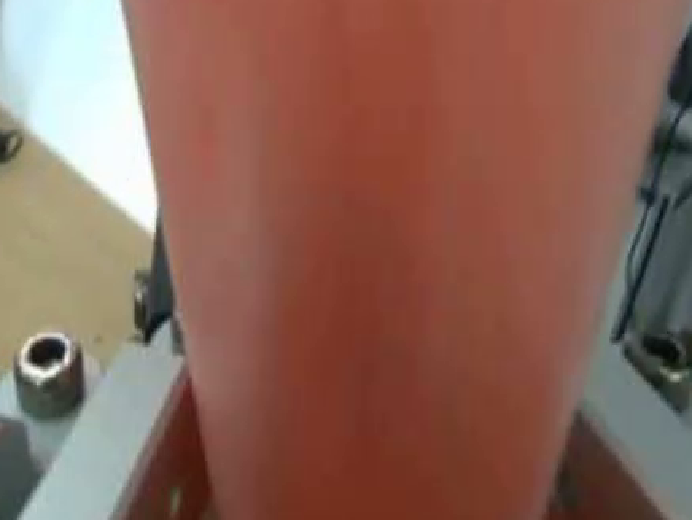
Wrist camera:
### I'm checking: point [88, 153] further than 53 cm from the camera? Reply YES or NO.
YES.

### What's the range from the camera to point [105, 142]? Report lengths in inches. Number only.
33.3

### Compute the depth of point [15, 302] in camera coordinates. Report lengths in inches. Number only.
25.1

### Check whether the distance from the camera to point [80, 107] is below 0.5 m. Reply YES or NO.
NO.

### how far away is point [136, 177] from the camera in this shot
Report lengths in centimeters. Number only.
82.4

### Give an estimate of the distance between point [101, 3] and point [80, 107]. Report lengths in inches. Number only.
3.9

